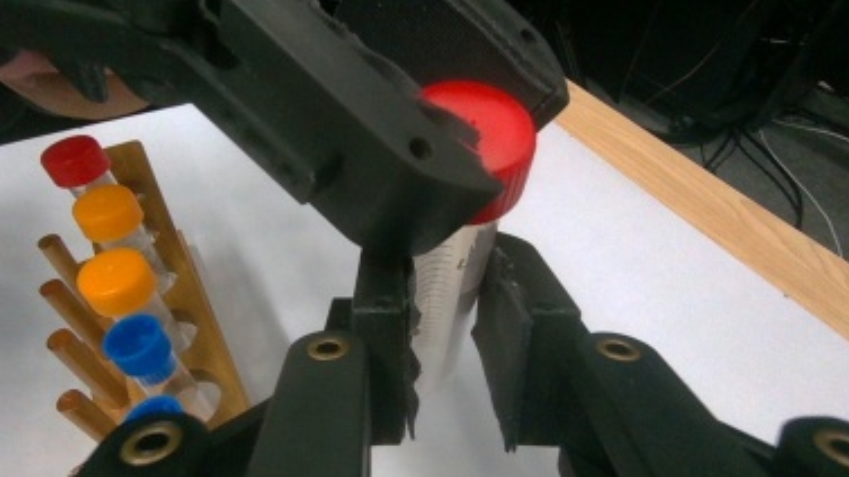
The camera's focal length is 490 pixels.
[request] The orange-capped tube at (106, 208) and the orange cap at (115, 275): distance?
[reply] 3.4 cm
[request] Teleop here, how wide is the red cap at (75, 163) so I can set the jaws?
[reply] 2.0 cm
